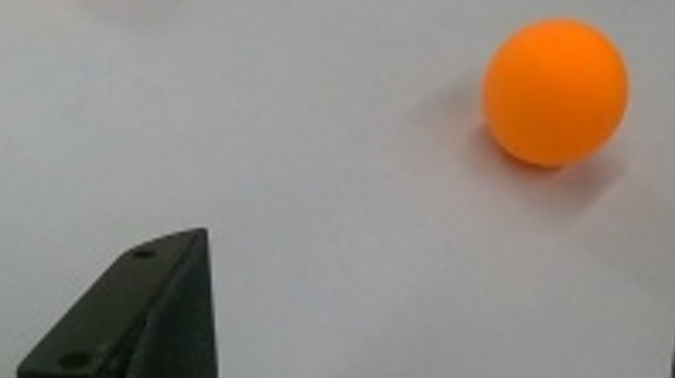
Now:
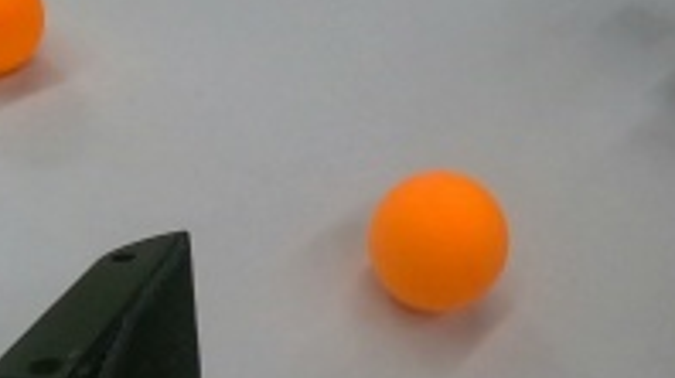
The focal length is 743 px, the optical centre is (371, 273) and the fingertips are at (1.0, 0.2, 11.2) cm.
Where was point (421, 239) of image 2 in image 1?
[538, 93]
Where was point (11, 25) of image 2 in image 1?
out of view
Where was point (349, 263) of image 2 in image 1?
[461, 122]
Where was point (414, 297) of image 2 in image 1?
[529, 153]
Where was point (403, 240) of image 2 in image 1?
[519, 94]
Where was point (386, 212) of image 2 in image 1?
[502, 65]
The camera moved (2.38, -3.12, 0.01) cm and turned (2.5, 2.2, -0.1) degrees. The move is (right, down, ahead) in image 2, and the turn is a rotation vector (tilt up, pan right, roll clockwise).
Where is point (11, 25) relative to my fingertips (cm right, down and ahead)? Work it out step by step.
Match in image 1: out of view, so can't triangulate
Depth ≈ 23.3 cm
Right of the camera = (x − centre x) × depth ÷ focal length = (11 − 371) × 23.3 ÷ 743 = -11.3 cm
Down from the camera = (y − centre y) × depth ÷ focal length = (25 − 273) × 23.3 ÷ 743 = -7.8 cm
From the fingertips = (right, down, depth) − fingertips = (-11.3, -7.8, 23.3) − (1.0, 0.2, 11.2) = (-12.3, -8.0, 12.1) cm
Would closing now pinch that exact spot? no
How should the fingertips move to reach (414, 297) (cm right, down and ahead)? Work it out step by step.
Match in image 1: (529, 153)
Lens distortion: small
Corrected for the turn = (529, 153) rotated by (-2.5, -2.2, 0.1) degrees = (499, 187)
Parallax in y = 187 − 297 = -110 px
Pixels from centre = 187 − 273 = -86 px
Depth = (focal length × move down − pixels from centre × move ahead) ÷ parallax = (743 × (-3.12) − (-86) × 0.01) ÷ (-110) = (-2318.16 − (-0.86)) ÷ (-110) = -2317.3 ÷ (-110) = 21.1 cm
Right of the camera = (x − centre x) × depth ÷ focal length = (414 − 371) × 21.1 ÷ 743 = 1.2 cm
Down from the camera = (y − centre y) × depth ÷ focal length = (297 − 273) × 21.1 ÷ 743 = 0.7 cm
From the fingertips = (right, down, depth) − fingertips = (1.2, 0.7, 21.1) − (1.0, 0.2, 11.2) = (0.2, 0.5, 9.9) cm
Would closing now pinch that exact spot? no
